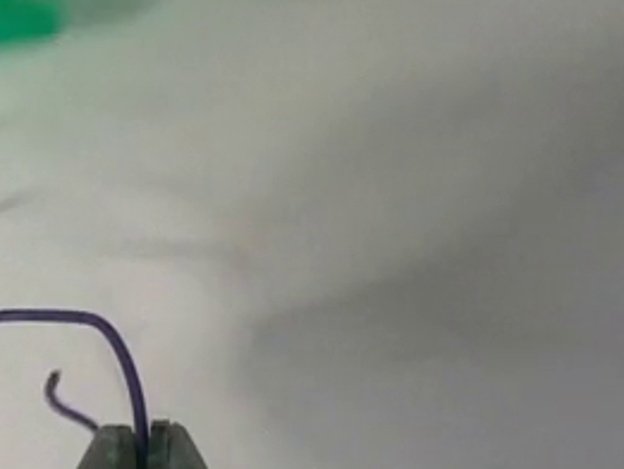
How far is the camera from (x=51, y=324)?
195mm

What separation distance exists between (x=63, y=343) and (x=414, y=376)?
7.4 cm

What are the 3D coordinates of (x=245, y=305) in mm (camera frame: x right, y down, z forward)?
(-12, 11, 168)

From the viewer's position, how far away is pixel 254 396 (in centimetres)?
17.1

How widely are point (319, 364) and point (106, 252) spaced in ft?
0.151

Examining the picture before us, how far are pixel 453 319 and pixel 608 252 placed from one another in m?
0.024

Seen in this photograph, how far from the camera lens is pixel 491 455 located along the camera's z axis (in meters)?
0.150

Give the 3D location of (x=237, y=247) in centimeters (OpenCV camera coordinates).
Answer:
(-1.3, 0.2, 16.5)

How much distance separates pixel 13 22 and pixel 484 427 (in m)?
0.087

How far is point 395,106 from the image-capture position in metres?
0.145

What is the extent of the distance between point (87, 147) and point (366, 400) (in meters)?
0.065

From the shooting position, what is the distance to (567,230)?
0.136m

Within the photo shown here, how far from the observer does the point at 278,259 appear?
16.1 cm

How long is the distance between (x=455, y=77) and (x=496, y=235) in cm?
2.1

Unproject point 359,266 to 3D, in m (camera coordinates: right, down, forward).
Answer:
(0.006, 0.005, 0.154)

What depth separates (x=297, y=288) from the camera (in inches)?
6.33

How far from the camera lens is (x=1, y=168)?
19.1cm

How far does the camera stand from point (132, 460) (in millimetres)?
120
